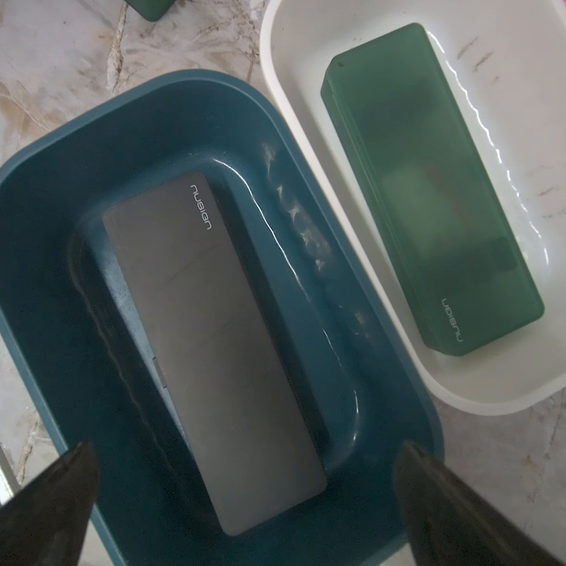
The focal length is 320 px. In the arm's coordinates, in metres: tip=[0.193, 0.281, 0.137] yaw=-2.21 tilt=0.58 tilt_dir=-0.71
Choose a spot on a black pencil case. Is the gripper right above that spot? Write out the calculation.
Black pencil case: pixel (218, 353)
Where the gripper would land: (242, 390)
Error right in the image: about -0.015 m
Error up in the image: about 0.021 m
Image right, in the arm's axes = (cos(yaw), sin(yaw)) = (cos(-2.21), sin(-2.21)) = (-0.597, -0.803)
Image up, in the arm's axes = (-sin(yaw), cos(yaw)) = (0.803, -0.597)
Move = error right * image right + error up * image up = -0.015 * (-0.597, -0.803) + 0.021 * (0.803, -0.597) = (0.026, 0.000) m
Target = tip + move = (0.193, 0.281) + (0.026, 0.000) = (0.219, 0.281) m
Distance to move = sqrt(0.026^2 + 0.000^2) = 0.026 m
Lined up (within 0.02 m)? 0.026 >= 0.02, so no
